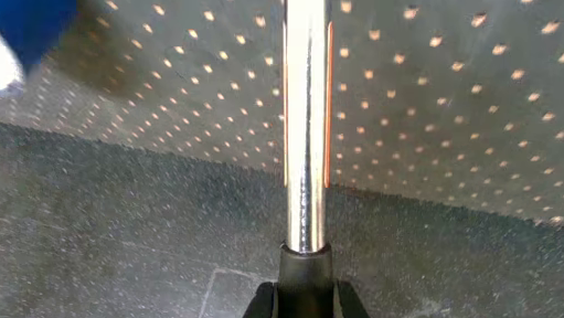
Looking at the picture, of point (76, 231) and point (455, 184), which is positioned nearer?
point (455, 184)

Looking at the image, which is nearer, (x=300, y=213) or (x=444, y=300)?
(x=300, y=213)

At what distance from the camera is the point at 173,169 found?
0.34 m

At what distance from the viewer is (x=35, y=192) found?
35.7cm

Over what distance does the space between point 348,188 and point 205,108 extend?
0.13 metres

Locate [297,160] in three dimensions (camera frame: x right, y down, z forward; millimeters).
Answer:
(4, 0, 82)

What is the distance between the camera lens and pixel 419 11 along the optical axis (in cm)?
14.3

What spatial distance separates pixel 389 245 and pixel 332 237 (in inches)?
1.80

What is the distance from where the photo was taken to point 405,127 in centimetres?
21.3

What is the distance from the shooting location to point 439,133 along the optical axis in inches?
8.20

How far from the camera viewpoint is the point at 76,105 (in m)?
0.31

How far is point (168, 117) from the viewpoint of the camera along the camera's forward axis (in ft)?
0.94

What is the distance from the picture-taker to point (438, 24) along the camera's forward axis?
14.6cm

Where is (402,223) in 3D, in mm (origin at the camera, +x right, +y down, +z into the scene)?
(99, 53, 288)

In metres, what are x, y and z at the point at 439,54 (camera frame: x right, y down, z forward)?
(0.070, -0.046, 0.158)

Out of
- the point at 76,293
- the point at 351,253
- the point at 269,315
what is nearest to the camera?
the point at 269,315

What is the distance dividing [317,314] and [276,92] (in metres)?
0.15

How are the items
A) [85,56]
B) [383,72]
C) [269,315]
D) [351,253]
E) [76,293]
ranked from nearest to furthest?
[269,315] < [383,72] < [85,56] < [351,253] < [76,293]

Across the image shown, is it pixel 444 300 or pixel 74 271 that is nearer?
pixel 444 300

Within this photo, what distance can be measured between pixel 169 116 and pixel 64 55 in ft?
0.25

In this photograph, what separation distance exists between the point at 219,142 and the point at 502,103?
206 mm

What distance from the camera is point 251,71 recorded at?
0.21 m

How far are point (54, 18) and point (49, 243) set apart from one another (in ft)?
0.77
